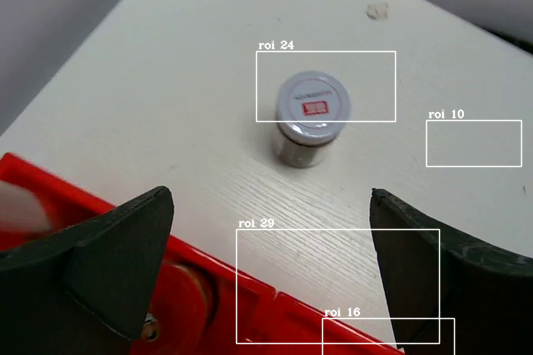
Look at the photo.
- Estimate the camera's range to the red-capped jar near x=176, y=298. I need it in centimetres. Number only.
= 20.3
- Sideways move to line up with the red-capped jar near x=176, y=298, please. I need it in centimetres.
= 5.5 left
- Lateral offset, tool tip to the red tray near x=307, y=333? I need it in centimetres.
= 2.9 right
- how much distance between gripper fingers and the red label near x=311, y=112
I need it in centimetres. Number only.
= 15.1
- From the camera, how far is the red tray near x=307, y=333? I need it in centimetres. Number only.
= 32.5
